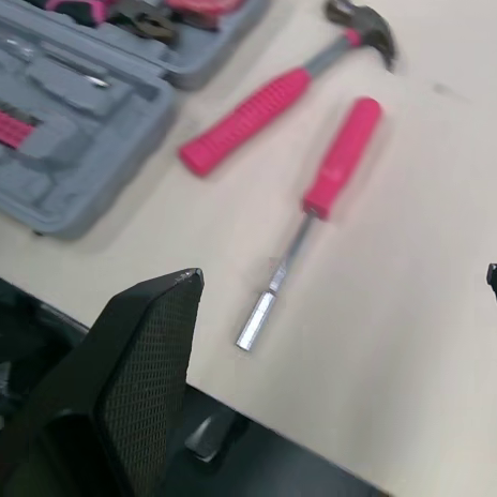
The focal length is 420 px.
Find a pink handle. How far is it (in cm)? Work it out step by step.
Pixel: (204, 153)
Edges: (237, 106), (256, 131)
Apparent size = √((256 − 237)² + (131 − 106)²) = 31 px
True size ≈ 1.9 cm
Depth = focal length × true size ÷ apparent size = 420 × 1.9 ÷ 31 = 25.7 cm
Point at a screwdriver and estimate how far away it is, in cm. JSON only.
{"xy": [342, 159], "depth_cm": 24.8}
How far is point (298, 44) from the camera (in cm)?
30.2
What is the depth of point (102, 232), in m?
0.24
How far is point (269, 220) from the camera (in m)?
0.25
